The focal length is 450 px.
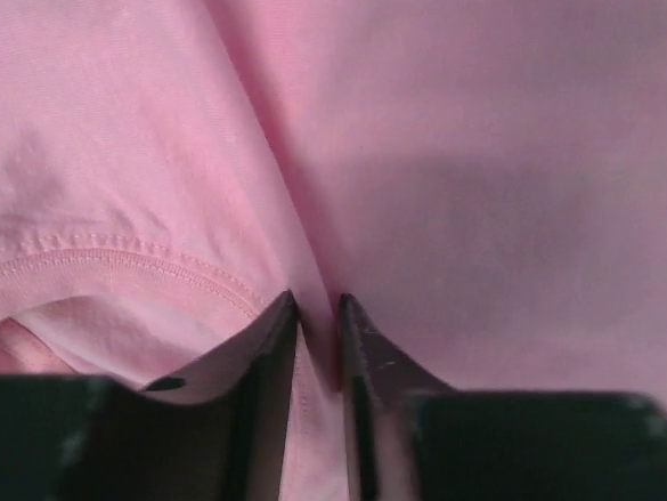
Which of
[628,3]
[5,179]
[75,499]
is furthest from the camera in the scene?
[5,179]

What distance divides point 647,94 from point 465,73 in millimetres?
47

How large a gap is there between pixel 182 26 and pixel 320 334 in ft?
0.32

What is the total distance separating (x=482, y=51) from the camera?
0.366 feet

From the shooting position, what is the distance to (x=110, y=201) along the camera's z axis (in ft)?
0.44

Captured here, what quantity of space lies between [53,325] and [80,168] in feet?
0.20

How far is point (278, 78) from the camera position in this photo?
0.391ft

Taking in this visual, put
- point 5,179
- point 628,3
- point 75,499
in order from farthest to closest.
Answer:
point 5,179
point 628,3
point 75,499

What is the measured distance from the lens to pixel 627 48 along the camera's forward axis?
4.25 inches

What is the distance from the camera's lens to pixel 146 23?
0.376ft

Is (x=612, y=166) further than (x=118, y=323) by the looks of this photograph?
No

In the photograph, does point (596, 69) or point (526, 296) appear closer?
point (596, 69)

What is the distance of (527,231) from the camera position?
13.3 cm

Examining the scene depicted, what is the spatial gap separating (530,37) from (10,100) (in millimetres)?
142

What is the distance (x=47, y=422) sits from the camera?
0.03m

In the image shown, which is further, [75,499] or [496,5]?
[496,5]

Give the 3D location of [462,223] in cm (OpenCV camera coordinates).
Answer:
(3.9, -0.8, 13.4)

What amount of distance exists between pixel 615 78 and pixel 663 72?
0.01 metres

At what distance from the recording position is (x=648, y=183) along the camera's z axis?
12.4cm

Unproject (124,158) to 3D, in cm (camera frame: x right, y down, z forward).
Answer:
(-6.1, -2.7, 13.0)

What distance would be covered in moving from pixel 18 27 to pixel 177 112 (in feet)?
0.15

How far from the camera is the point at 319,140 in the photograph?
0.411 ft

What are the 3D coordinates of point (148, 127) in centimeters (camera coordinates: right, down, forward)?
(-5.2, -3.5, 12.6)
